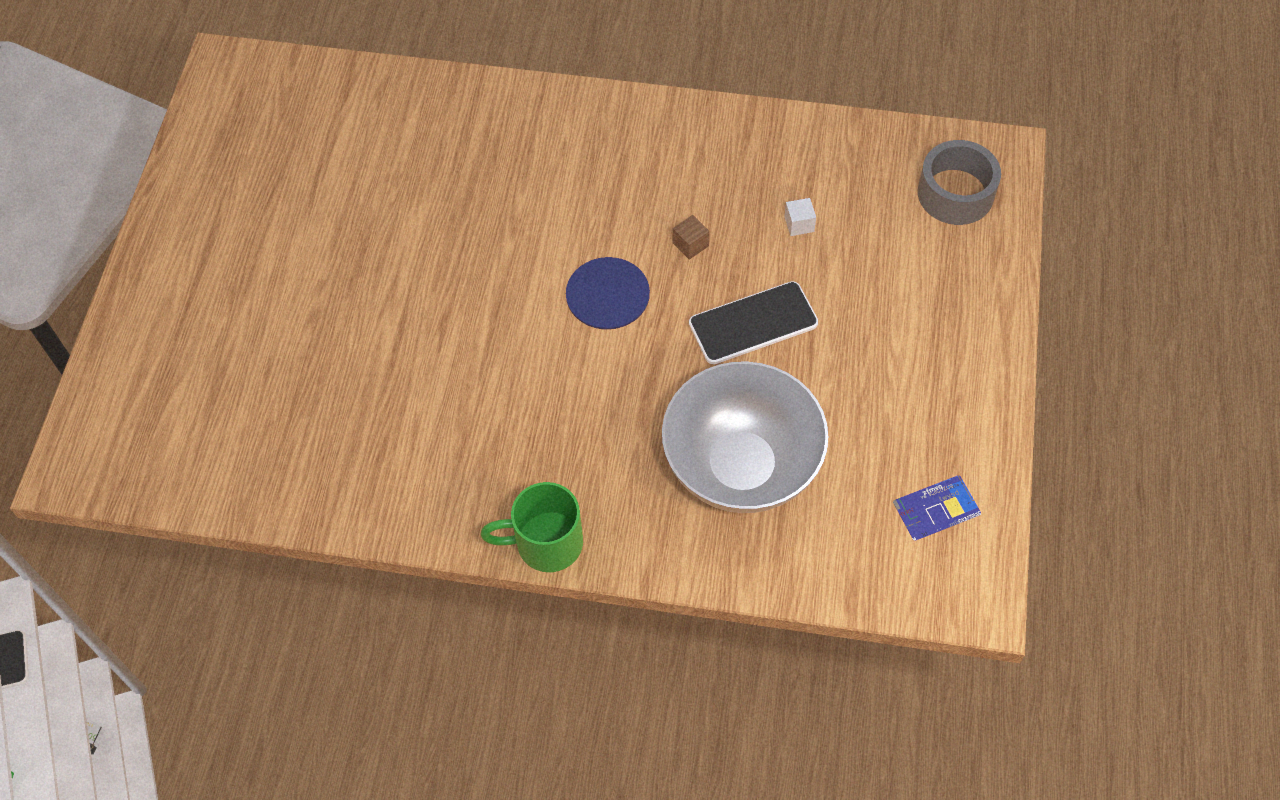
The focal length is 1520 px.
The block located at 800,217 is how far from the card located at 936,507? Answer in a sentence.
I'd say 41cm.
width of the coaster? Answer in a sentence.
My estimate is 10cm.
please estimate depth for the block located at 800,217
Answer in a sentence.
That's 188cm.
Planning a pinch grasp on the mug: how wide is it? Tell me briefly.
roughly 9cm
